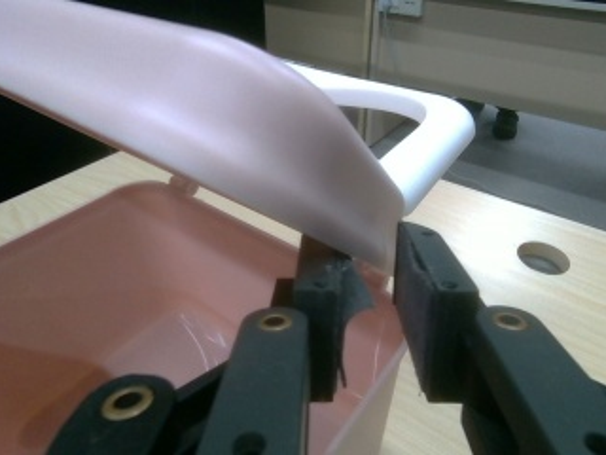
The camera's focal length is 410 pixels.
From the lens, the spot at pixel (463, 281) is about 74mm away.
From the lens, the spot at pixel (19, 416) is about 277mm away.
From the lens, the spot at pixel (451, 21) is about 1467mm away.
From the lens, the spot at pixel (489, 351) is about 62mm away.
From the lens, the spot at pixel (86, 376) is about 308mm away.
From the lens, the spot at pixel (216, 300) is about 335mm away.
